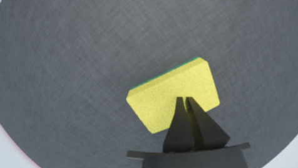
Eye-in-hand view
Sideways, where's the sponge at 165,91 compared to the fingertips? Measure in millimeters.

Roughly 19 millimeters left.

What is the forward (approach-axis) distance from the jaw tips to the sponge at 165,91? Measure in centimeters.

Still 1.1 centimeters.

